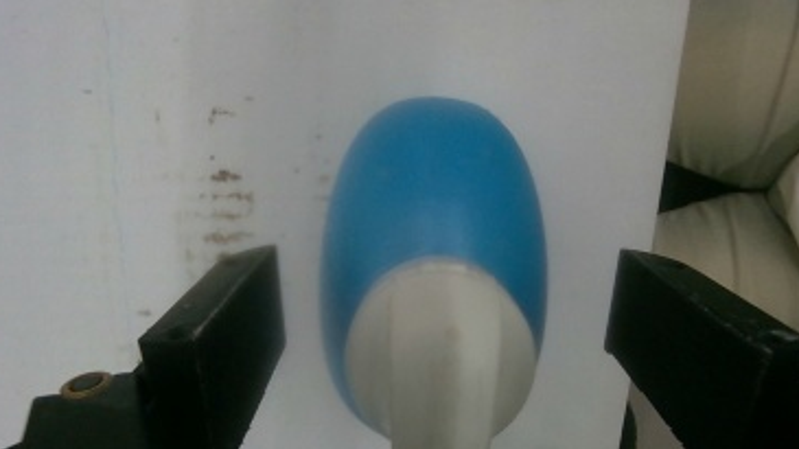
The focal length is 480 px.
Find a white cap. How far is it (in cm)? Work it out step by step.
Pixel: (441, 353)
Endpoints: (390, 438), (490, 276)
Apparent span = √((490 - 390)² + (438 - 276)²) = 190 px
Physical span ≈ 3.2 cm
Distance from the camera = focal length · physical span / apparent span = 480 · 3.2 / 190 = 8.1 cm
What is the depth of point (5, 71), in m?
0.254
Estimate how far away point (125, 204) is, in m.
0.266
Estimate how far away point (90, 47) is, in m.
0.250
